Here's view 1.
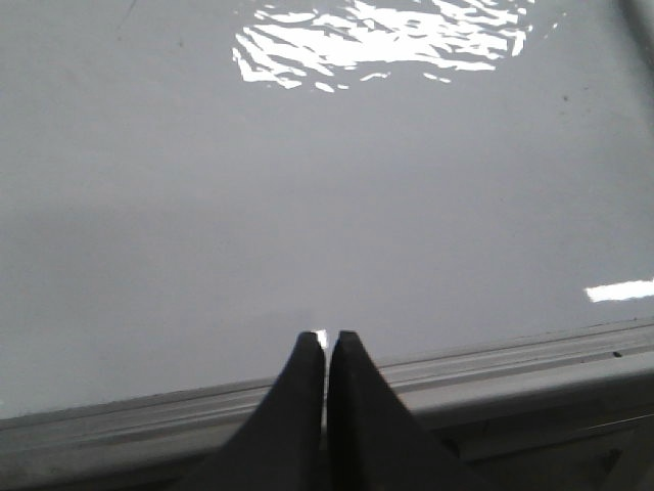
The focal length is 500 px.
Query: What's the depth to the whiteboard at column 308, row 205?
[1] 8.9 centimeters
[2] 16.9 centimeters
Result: [2] 16.9 centimeters
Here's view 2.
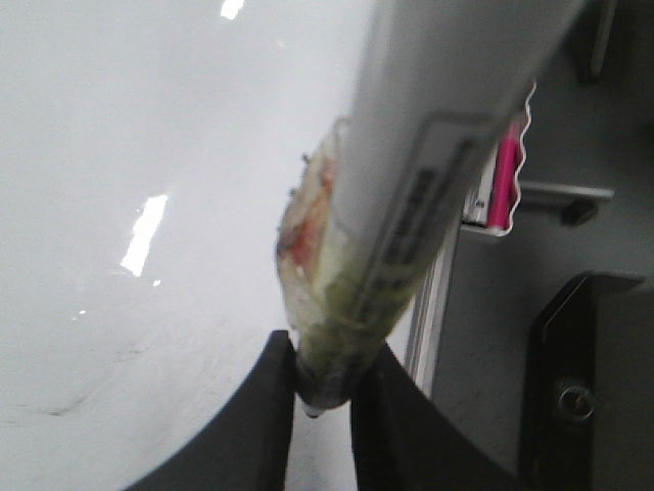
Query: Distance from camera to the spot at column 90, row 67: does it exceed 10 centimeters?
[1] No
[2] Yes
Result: [2] Yes
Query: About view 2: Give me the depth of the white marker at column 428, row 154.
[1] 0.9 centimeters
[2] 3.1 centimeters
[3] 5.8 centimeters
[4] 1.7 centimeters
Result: [3] 5.8 centimeters
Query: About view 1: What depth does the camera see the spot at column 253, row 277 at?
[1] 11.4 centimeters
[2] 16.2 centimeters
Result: [2] 16.2 centimeters
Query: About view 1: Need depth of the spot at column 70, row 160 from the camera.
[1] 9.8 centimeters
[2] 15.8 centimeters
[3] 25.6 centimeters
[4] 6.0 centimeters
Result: [2] 15.8 centimeters
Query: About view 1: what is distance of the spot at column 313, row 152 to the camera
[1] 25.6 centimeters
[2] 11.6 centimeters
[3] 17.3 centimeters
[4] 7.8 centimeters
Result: [3] 17.3 centimeters
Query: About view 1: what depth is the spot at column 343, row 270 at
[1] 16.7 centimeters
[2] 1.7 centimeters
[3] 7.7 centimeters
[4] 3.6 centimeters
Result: [1] 16.7 centimeters
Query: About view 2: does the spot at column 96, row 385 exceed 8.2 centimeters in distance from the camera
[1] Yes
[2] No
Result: [1] Yes
